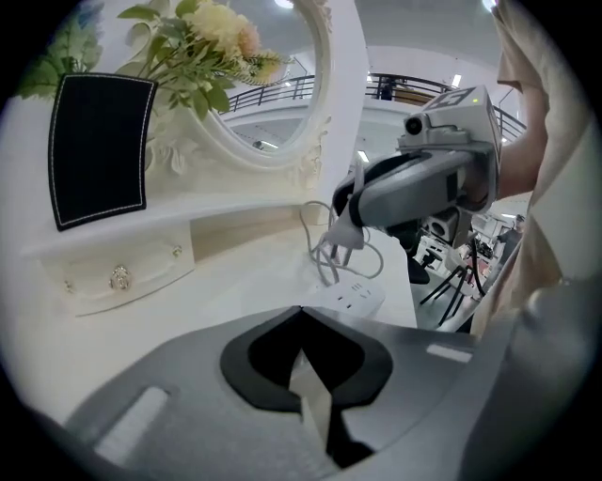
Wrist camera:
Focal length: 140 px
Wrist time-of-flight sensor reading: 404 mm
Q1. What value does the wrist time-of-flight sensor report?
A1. 404 mm

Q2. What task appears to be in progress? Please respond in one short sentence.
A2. A robot appears to be handling a white cable on a dressing table.

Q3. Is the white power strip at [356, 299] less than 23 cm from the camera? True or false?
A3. True

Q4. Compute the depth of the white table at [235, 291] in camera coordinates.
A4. Estimated at 16.5 cm.

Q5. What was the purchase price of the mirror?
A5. The photo cannot show that.

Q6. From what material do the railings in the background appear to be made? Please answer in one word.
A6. Metal

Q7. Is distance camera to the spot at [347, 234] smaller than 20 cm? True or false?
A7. True

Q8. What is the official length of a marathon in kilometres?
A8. Approximately 42.2 kilometres

